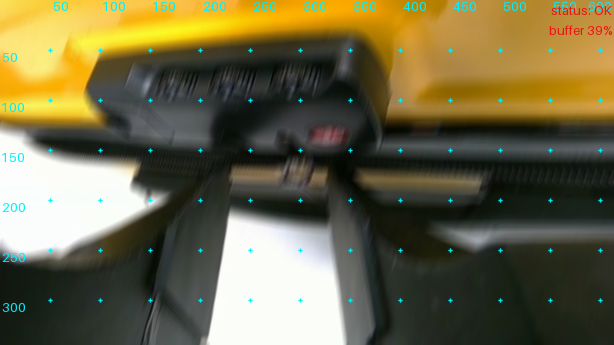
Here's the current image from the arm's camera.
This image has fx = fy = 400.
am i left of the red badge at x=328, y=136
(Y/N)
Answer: Y
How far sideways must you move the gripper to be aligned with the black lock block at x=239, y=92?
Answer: left 8mm
